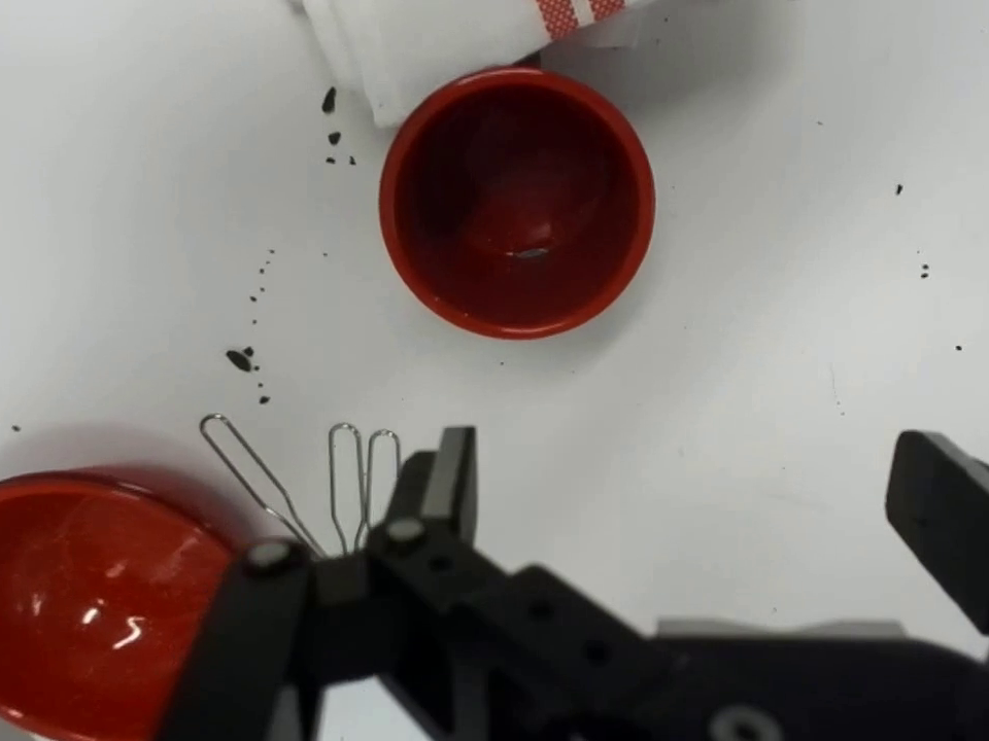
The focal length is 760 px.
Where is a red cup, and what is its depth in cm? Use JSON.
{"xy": [517, 203], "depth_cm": 32.6}
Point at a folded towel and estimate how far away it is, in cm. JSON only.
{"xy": [435, 46], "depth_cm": 24.7}
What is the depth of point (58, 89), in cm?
32.1
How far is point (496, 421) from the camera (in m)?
0.376
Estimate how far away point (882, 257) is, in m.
0.339
